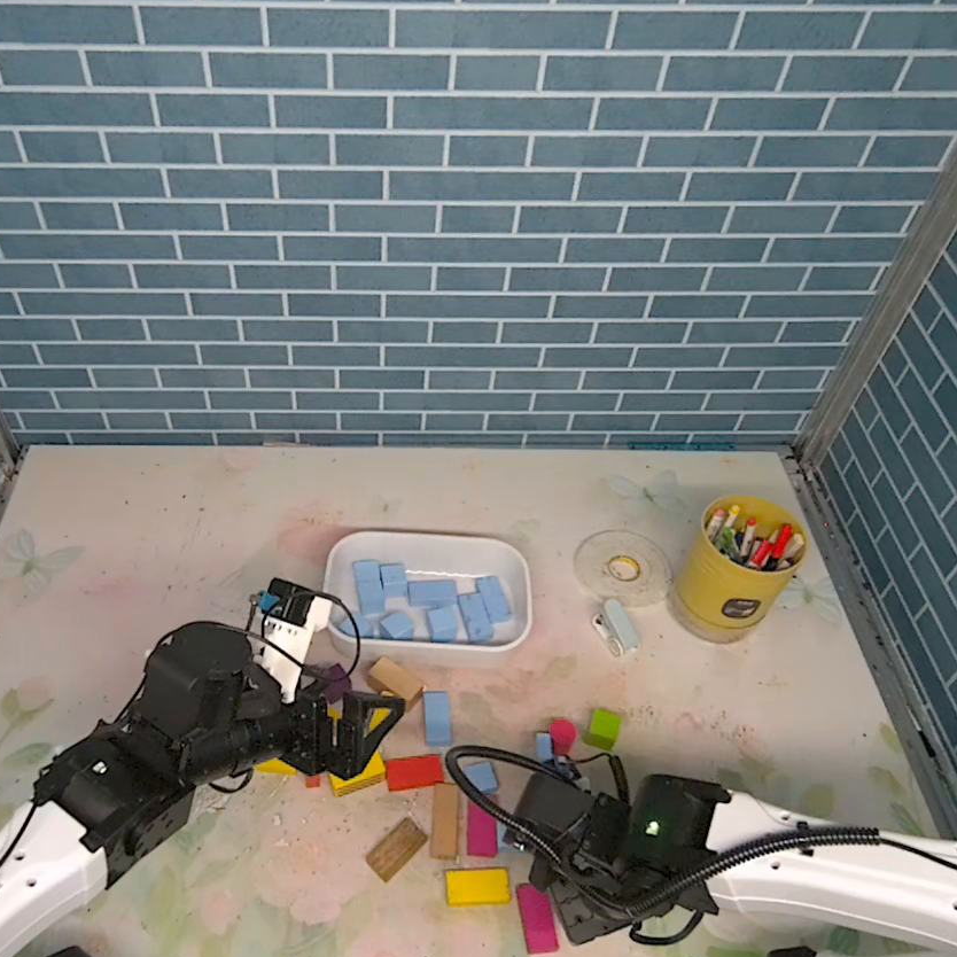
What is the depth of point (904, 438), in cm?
106.4
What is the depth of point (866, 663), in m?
1.022
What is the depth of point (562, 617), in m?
1.058
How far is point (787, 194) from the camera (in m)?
0.971
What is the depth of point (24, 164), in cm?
94.3
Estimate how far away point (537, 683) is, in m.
1.002
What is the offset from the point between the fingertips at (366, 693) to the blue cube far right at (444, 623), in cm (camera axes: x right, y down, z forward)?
9.1, -3.0, 27.7
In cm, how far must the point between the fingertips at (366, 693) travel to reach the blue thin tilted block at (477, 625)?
31.3
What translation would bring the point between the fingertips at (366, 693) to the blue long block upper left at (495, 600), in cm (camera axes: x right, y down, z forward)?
15.7, -5.6, 30.6
